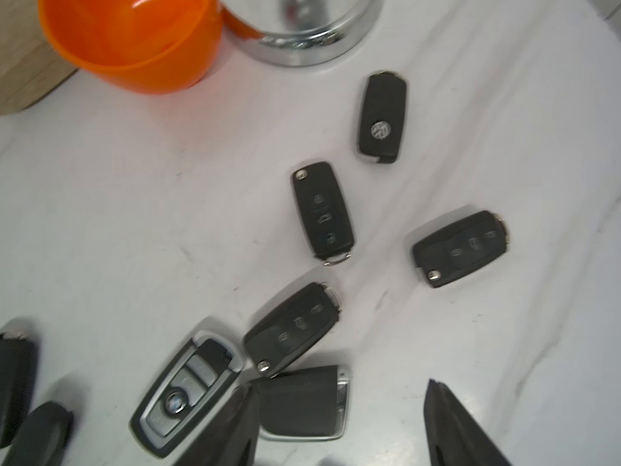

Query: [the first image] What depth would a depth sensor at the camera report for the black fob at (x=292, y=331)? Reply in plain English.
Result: Along the camera's viewing axis, the black fob at (x=292, y=331) is 18.6cm out.
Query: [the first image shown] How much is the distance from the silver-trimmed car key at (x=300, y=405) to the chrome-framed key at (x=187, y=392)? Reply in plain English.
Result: As the crow flies, the silver-trimmed car key at (x=300, y=405) to the chrome-framed key at (x=187, y=392) is 7.3cm.
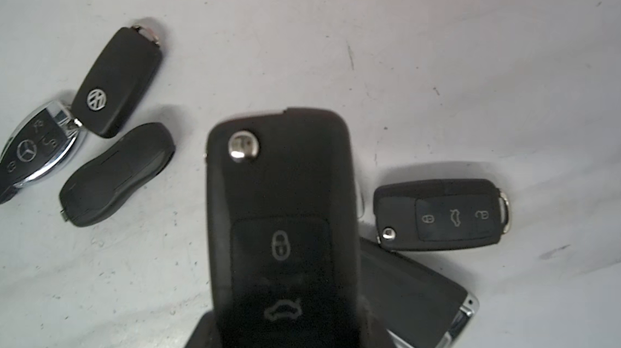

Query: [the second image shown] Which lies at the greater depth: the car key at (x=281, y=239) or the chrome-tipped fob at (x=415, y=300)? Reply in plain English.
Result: Of the car key at (x=281, y=239) and the chrome-tipped fob at (x=415, y=300), the more remote from the camera is the chrome-tipped fob.
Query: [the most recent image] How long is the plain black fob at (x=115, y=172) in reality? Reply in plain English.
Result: The physical length of the plain black fob at (x=115, y=172) comes to roughly 7.8cm.
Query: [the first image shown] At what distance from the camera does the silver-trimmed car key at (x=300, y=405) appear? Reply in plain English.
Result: Looking through the camera, the silver-trimmed car key at (x=300, y=405) is about 18.1cm away.
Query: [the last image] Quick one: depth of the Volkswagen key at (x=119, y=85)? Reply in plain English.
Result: The range from the camera to the Volkswagen key at (x=119, y=85) is 22.3cm.
